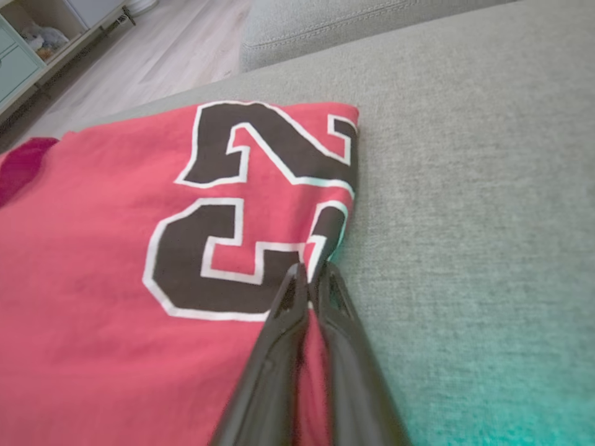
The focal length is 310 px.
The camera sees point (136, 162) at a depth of 5.4 inches.
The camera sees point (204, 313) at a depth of 3.6 inches.
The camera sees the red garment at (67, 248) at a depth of 4.5 inches.
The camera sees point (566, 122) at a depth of 4.3 inches.
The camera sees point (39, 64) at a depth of 70.9 inches.
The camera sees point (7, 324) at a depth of 4.1 inches.
